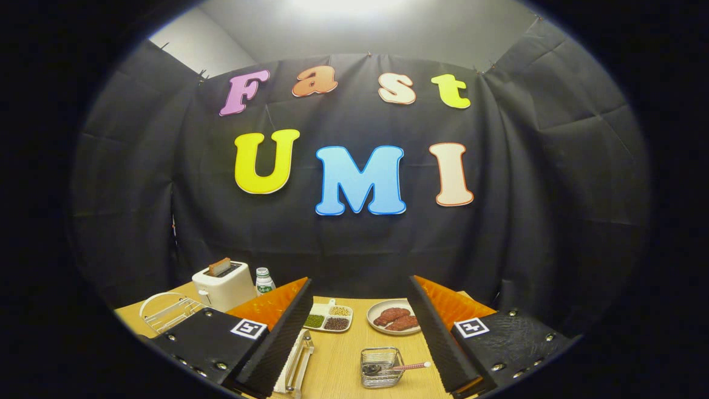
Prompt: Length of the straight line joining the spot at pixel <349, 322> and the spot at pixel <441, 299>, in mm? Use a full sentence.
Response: As the crow flies, the spot at pixel <349, 322> to the spot at pixel <441, 299> is 526 millimetres.

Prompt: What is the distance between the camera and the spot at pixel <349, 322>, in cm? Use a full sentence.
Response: From the lens, the spot at pixel <349, 322> is about 48.6 centimetres away.

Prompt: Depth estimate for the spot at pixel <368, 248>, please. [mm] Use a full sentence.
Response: The estimated depth of the spot at pixel <368, 248> from the camera is 746 millimetres.

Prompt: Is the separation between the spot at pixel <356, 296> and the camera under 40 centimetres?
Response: no

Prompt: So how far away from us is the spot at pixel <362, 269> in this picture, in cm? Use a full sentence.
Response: The range from the camera to the spot at pixel <362, 269> is 74.2 centimetres.

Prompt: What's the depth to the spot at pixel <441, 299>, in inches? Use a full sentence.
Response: The camera is separated from the spot at pixel <441, 299> by 3.9 inches.

